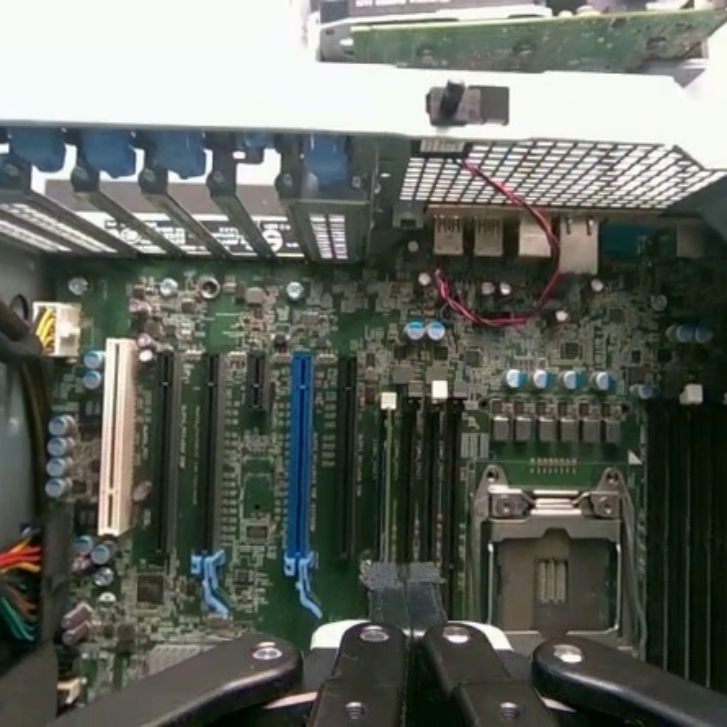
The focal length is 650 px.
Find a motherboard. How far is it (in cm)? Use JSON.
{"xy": [281, 425], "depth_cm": 29.7}
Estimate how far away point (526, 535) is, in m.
0.287
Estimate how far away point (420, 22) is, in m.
0.244
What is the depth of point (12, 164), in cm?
18.9
